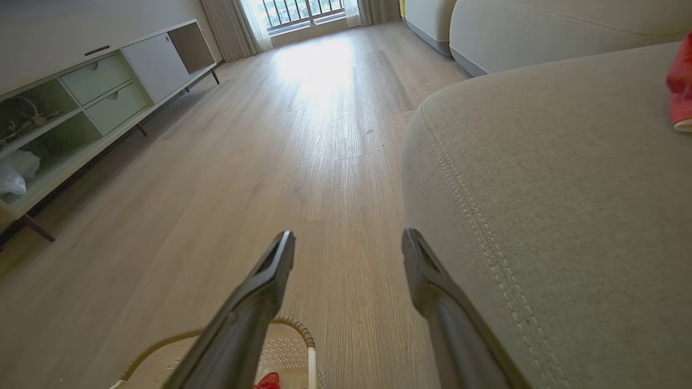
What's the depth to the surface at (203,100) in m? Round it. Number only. 2.0
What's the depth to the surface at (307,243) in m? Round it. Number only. 0.7
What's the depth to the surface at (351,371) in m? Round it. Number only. 0.5
